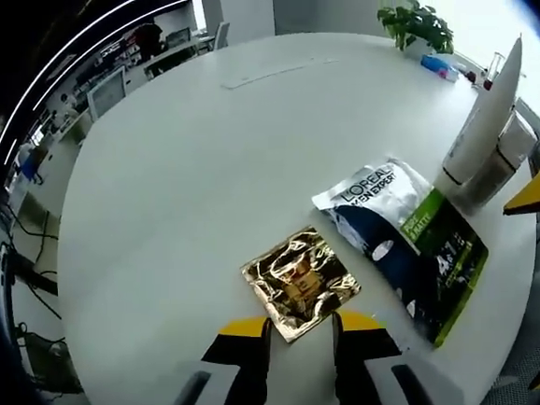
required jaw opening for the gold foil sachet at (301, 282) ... 0.062 m
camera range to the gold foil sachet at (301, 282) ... 0.135 m
